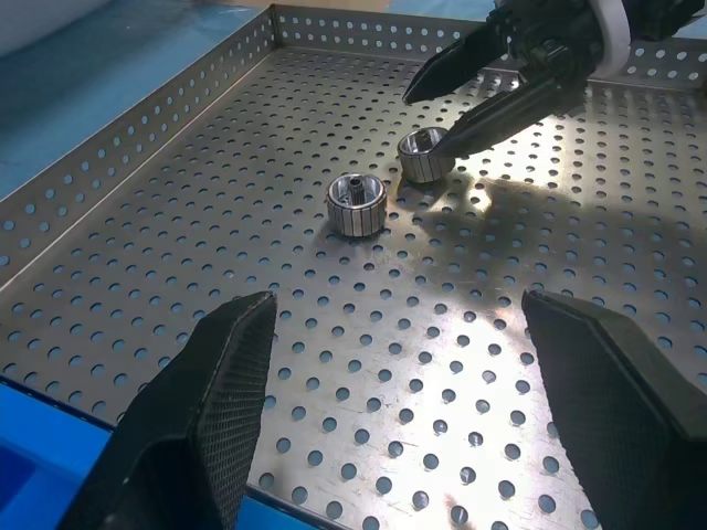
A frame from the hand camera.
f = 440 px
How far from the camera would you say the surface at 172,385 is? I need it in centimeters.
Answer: 6.6 cm
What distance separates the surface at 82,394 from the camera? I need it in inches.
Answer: 8.1 in
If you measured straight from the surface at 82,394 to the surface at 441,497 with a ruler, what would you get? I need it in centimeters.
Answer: 17.1 cm
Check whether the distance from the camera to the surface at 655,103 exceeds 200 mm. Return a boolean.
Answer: True
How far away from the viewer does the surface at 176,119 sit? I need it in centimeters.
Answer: 35.6 cm
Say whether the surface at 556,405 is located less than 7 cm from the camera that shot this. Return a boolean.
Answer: False
